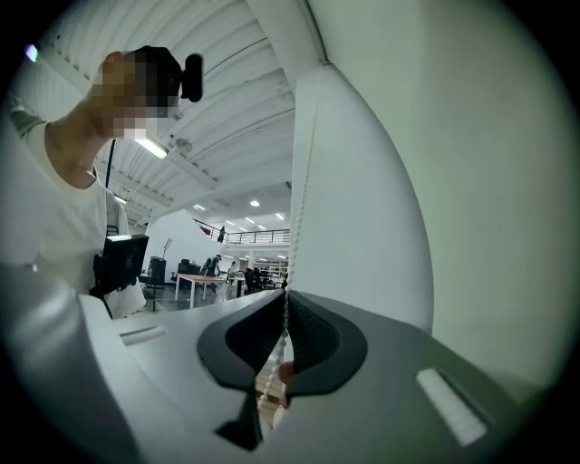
Q1. Estimate the distance between the camera and point (x=248, y=214). Answer in m. Leave out the unit.
A1. 3.98

Q2. How long would a straight line from point (x=262, y=148) to point (x=248, y=214) be in m? Leave out the unit.
A2. 2.64

Q3. Point (x=181, y=129) or point (x=241, y=247): which one is farther away from the camera?
A3. point (x=241, y=247)

Q4. I'd like to know the distance between point (x=181, y=129) and point (x=261, y=247). Answer in m. Leave out the unit.
A4. 3.90

Q5. What's the distance from my viewpoint to point (x=225, y=108) in m? Leave out the unit.
A5. 1.04

Q6. distance from point (x=241, y=247) to point (x=193, y=151) in m? Leave out the unit.
A6. 3.75

Q7. Out of point (x=262, y=148) and point (x=261, y=247), which one is the farther away?
A7. point (x=261, y=247)

Q8. Point (x=193, y=151) — depth in m? Leave out the unit.
A8. 1.52

